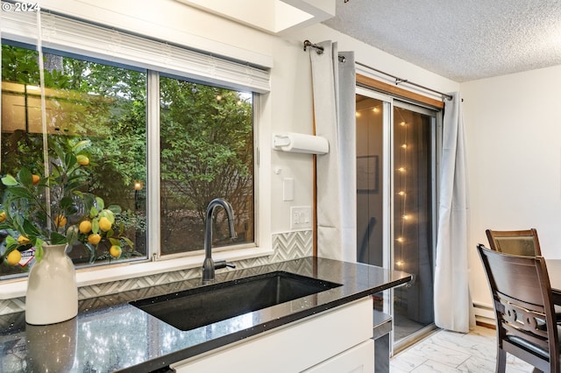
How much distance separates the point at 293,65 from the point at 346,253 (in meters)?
1.18

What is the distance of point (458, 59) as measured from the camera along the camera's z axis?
3.05 m

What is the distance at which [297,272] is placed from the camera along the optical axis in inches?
69.2

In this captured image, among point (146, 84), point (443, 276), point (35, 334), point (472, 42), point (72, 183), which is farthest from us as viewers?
point (443, 276)

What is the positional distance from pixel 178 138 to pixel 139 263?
604mm

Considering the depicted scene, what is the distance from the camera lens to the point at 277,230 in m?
2.05

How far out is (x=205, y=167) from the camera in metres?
1.89

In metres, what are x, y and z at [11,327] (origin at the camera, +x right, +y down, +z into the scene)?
(-0.79, 0.41, 1.08)

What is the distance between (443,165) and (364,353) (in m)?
2.39

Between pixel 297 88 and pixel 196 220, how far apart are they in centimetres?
96

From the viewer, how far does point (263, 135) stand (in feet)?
6.70

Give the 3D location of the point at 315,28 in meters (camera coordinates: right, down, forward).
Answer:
(0.22, -0.98, 2.29)

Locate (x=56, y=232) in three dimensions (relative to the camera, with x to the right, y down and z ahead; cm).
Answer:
(-70, 14, 114)

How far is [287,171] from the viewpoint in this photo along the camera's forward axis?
2.10m

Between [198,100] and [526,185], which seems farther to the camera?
[526,185]

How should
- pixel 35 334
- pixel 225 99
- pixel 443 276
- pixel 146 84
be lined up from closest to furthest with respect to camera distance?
pixel 35 334 < pixel 146 84 < pixel 225 99 < pixel 443 276

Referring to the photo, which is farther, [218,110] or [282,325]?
[218,110]

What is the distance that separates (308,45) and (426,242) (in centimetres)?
235

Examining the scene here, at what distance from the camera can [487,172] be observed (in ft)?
11.9

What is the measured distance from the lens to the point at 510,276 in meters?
1.98

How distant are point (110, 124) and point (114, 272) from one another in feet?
2.04

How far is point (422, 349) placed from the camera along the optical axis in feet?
10.2
